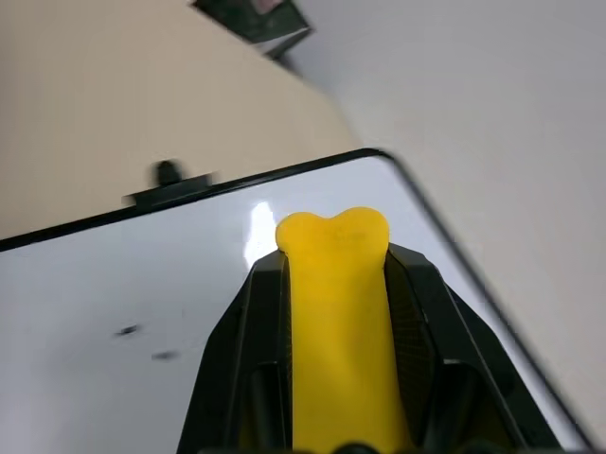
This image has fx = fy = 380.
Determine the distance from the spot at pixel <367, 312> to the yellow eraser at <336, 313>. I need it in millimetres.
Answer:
7 mm
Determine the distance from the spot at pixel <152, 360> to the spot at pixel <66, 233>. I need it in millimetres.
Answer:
56 mm
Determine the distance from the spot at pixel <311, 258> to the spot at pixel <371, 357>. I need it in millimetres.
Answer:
27 mm
